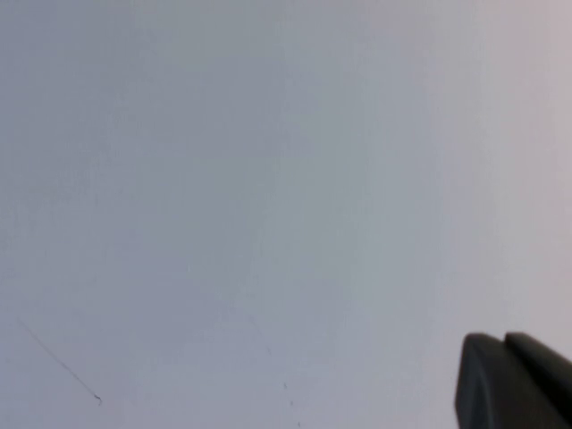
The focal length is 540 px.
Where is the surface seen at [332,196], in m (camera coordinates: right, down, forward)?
(0.052, -0.033, 0.595)

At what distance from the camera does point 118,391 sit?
0.591 meters

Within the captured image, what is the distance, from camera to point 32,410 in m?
0.588

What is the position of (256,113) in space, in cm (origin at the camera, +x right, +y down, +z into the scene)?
(-3.1, -12.3, 59.1)

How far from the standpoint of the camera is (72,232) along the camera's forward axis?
23.29 inches

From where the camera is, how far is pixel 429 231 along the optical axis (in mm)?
596

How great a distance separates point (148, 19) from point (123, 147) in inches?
5.50

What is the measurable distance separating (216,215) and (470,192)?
0.915 feet

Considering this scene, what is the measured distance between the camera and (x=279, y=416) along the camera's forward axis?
1.947 feet

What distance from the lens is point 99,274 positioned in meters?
0.593

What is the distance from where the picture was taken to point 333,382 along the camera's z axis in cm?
59.5

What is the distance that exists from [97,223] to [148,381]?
0.180 meters

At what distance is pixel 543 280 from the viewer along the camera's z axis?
0.595 meters

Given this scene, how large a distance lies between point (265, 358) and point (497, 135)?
351 mm

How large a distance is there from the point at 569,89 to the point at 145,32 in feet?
1.518

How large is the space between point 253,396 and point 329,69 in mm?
367

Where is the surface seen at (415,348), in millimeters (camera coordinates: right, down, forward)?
(143, 133, 596)

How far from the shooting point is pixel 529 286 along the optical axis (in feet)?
1.950
